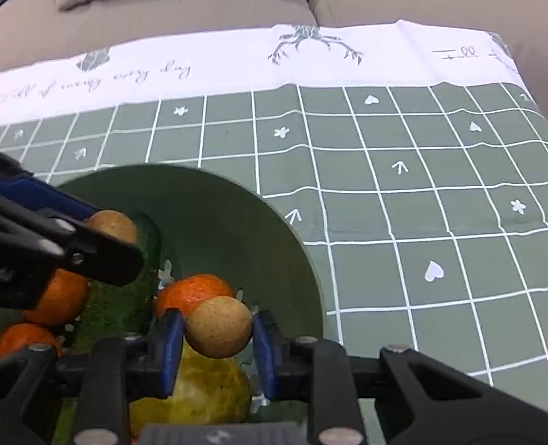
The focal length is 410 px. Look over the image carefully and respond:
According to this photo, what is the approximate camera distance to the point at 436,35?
1.584ft

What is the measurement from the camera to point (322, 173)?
329 millimetres

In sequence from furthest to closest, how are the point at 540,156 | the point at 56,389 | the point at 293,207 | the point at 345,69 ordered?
the point at 345,69 → the point at 540,156 → the point at 293,207 → the point at 56,389

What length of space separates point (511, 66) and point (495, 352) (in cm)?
39.5

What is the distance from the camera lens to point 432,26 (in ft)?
1.638

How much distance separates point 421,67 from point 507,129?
0.411 feet

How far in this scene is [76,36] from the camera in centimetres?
53.4

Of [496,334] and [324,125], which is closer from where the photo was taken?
[496,334]

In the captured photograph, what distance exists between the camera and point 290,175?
329 mm

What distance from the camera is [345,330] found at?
24.8 centimetres

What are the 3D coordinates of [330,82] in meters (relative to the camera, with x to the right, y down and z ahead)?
(0.061, -0.144, 0.415)

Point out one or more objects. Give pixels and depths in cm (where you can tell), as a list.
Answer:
- paler brown round fruit [219,325]: 13.8 cm
- small brown round fruit [112,225]
- yellow fruit [192,393]: 17.0 cm
- cucumber [117,300]: 21.2 cm
- green bowl [225,202]: 22.5 cm

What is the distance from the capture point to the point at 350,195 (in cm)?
31.5

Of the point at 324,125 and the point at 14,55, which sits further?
the point at 14,55

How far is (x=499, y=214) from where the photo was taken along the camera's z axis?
29.8 cm

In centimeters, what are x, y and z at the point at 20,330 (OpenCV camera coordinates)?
(-13.7, 6.0, 19.2)

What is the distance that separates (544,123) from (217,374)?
0.410 metres

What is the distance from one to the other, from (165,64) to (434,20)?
0.380m
